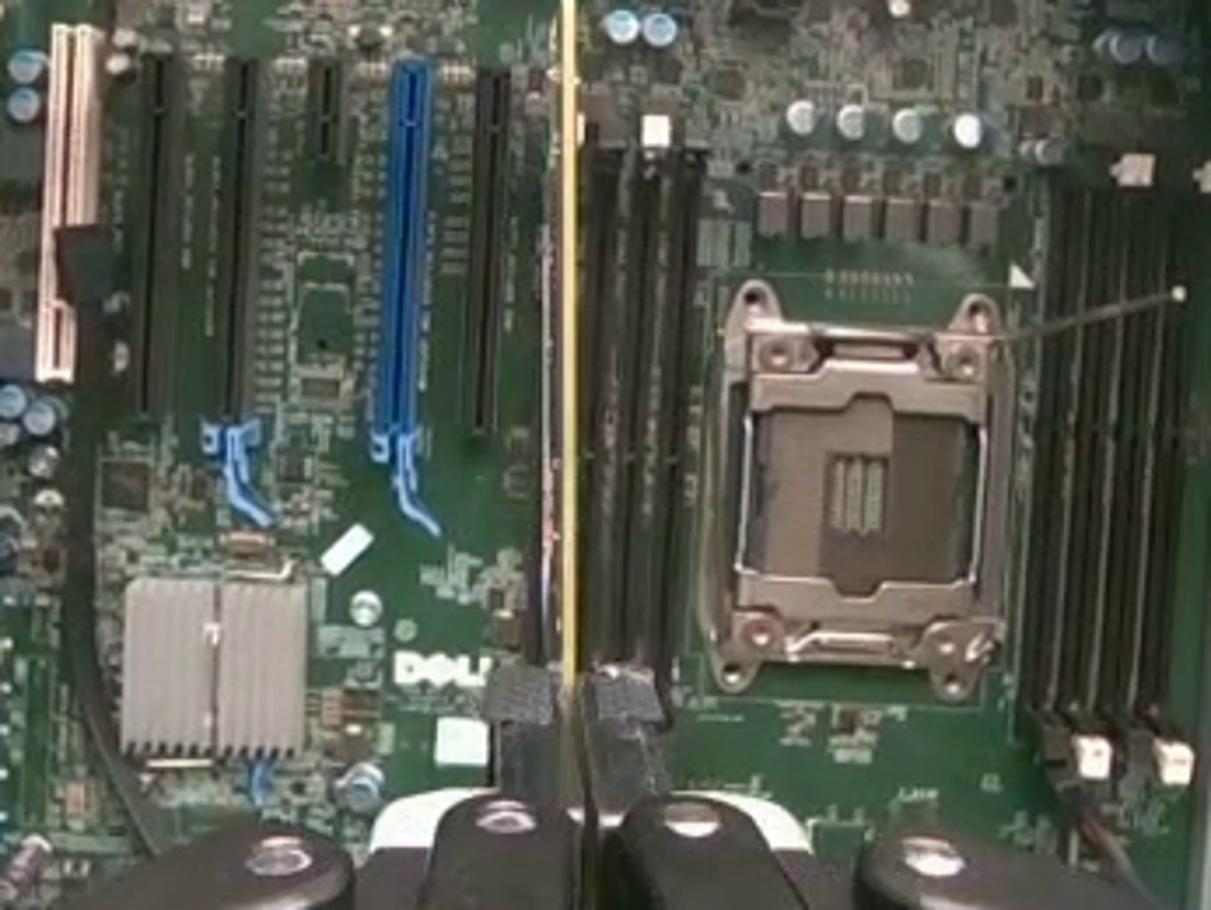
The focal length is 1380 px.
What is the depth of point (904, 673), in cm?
34.7
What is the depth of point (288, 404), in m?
0.344
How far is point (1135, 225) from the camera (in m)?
0.342
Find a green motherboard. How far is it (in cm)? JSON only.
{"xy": [869, 117], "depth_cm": 34.2}
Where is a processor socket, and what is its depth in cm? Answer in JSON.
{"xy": [855, 526], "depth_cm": 34.3}
